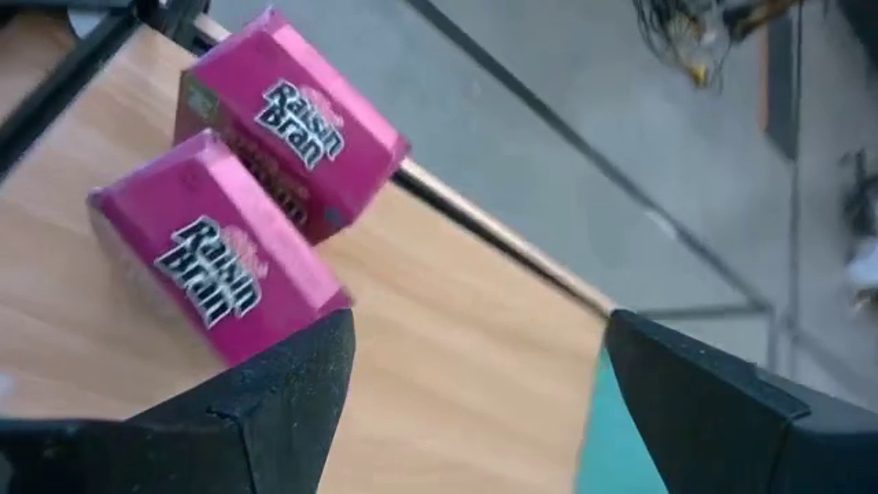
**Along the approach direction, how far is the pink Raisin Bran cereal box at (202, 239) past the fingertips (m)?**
0.026 metres more.

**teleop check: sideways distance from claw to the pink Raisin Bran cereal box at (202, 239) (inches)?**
Should be 3.2 inches left.

